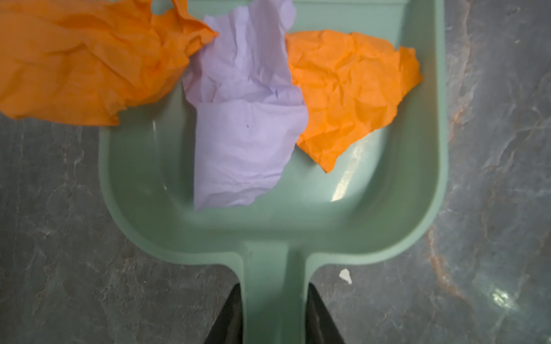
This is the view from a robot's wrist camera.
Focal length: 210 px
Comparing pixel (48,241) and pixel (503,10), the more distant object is pixel (48,241).
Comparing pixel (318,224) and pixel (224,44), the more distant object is pixel (318,224).
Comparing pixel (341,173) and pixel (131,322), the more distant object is pixel (131,322).
